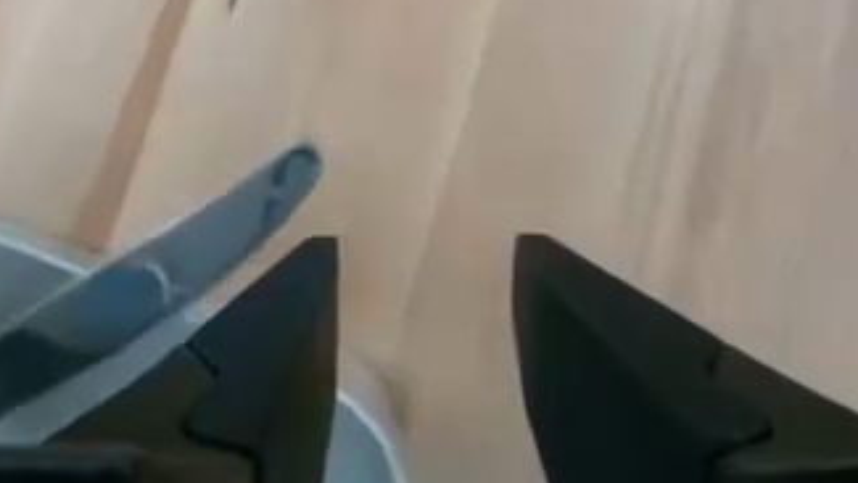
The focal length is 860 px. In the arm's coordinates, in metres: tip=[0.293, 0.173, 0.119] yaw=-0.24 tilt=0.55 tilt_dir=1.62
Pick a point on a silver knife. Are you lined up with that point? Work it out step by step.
Silver knife: at (85, 320)
Where the gripper would land: (479, 281)
Gap right in the picture: about -0.087 m
Gap up in the picture: about -0.009 m
Picture right, in the arm's axes = (cos(yaw), sin(yaw)) = (cos(-0.24), sin(-0.24)) = (0.971, -0.238)
Picture up, in the arm's axes = (-sin(yaw), cos(yaw)) = (0.238, 0.971)
Move = gap right * picture right + gap up * picture up = -0.087 * (0.971, -0.238) + (-0.009) * (0.238, 0.971) = (-0.087, 0.012) m
Goal = tip + move = (0.293, 0.173) + (-0.087, 0.012) = (0.206, 0.185) m
Distance to move = sqrt((-0.087)^2 + 0.012^2) = 0.088 m
Lined up (within 0.02 m)? 0.088 >= 0.02, so no
